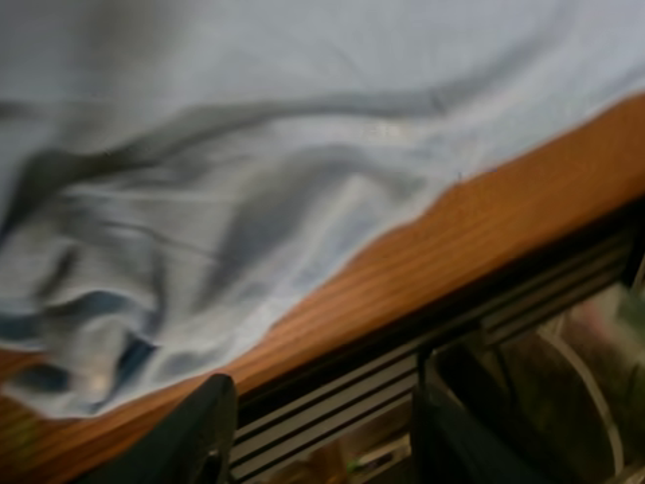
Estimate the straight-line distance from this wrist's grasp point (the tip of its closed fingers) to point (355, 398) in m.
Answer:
0.179

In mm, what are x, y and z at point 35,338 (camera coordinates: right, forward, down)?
(-115, 175, 39)

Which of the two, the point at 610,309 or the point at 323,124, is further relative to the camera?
the point at 610,309

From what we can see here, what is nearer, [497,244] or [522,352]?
[497,244]

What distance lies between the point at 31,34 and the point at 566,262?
0.296 meters

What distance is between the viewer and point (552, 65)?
0.204 meters

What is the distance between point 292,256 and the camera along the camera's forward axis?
20.2 cm

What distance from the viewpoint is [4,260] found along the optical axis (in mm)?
154

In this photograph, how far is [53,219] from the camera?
0.502 feet

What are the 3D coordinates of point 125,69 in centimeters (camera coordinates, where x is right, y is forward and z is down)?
(-6.1, 13.6, -5.4)

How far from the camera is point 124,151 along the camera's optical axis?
0.491 feet

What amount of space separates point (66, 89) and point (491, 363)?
0.855 ft

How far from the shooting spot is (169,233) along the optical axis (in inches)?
6.84

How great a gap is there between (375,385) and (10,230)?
0.663ft

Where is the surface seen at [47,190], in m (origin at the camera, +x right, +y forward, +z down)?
(-0.093, 0.147, -0.017)

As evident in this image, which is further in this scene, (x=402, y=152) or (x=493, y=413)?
(x=493, y=413)

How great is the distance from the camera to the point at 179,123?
15.2cm

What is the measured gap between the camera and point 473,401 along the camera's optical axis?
0.826ft

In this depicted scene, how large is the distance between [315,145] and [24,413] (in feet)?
0.572

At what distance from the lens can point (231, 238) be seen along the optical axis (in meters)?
0.186

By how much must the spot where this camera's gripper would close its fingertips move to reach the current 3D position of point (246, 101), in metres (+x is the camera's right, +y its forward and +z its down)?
(-0.027, 0.062, -0.084)

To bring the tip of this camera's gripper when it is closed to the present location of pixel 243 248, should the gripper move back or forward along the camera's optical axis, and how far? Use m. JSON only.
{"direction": "forward", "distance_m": 0.096}

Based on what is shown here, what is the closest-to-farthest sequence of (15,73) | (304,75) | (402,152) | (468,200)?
(15,73) < (304,75) < (402,152) < (468,200)

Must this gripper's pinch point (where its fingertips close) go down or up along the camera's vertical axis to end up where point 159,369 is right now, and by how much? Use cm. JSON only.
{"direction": "down", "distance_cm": 2.5}

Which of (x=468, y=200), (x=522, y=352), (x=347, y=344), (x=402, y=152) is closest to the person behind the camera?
(x=402, y=152)

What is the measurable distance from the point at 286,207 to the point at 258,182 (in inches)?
0.73

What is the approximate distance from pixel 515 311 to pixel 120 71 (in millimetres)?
259
